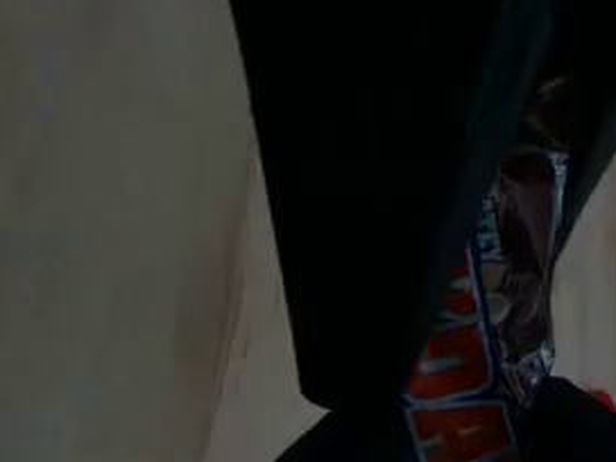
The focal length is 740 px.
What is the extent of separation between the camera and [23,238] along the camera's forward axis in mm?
230

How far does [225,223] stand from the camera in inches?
11.04

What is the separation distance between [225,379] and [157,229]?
5.7 cm

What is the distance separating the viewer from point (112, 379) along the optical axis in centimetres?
23.7

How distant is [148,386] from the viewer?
0.24 metres

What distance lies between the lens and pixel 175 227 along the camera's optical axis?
26.5 cm

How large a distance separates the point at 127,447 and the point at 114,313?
0.139 ft

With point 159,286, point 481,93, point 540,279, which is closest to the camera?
point 481,93

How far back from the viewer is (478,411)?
0.303 feet

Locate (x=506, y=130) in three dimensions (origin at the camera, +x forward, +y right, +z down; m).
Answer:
(0.085, 0.023, -0.012)

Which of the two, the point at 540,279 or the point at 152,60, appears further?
the point at 152,60

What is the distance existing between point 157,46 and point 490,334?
214 millimetres

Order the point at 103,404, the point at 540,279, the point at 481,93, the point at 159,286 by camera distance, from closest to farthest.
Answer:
the point at 481,93 → the point at 540,279 → the point at 103,404 → the point at 159,286

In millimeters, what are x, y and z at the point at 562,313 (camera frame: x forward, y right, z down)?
(435, 156, 51)

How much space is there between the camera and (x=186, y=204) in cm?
27.1

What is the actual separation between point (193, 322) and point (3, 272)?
64 mm

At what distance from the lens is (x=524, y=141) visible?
103 millimetres

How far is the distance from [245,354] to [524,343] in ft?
0.61

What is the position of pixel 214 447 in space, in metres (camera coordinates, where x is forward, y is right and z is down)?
(0.255, -0.032, 0.075)

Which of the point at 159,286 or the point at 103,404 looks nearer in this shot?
the point at 103,404

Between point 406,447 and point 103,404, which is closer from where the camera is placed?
point 406,447

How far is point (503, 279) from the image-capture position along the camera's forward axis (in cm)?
9.8

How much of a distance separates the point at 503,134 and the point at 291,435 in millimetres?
214
